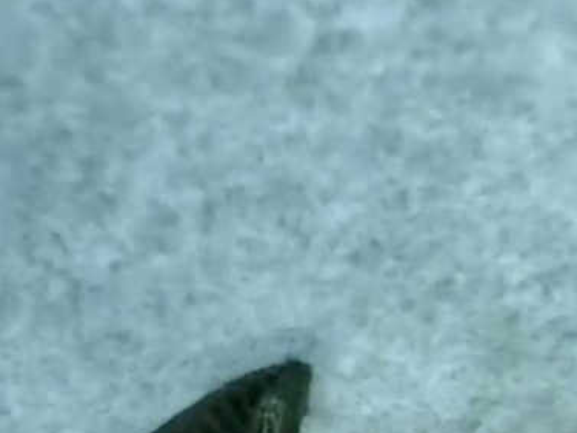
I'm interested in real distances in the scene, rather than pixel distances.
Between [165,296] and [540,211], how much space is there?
0.170 ft

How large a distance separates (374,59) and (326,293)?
0.035 m

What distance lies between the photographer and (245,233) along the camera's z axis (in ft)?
0.296

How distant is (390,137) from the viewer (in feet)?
0.265

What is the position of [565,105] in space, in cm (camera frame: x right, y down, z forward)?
(3.2, -1.3, 7.8)

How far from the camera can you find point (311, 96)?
0.078 m

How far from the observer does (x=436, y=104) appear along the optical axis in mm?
78

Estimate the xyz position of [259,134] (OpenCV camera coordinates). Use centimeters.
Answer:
(-0.3, -0.9, 8.1)

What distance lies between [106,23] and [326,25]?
0.074 ft

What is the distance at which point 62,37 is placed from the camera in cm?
7.5

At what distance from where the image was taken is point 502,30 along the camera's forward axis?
0.239 feet

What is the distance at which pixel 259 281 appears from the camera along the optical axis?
95 mm

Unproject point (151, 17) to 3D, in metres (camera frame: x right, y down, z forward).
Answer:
(-0.014, -0.020, 0.073)

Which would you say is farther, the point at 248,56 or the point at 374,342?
the point at 374,342

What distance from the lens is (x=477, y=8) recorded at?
0.072 meters

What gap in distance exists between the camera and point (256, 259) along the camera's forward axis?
93mm

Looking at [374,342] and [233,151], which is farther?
[374,342]

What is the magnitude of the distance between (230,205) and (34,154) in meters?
0.023

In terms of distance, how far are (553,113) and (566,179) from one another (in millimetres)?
10

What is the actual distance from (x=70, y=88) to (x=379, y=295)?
0.157ft

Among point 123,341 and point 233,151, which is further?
point 123,341
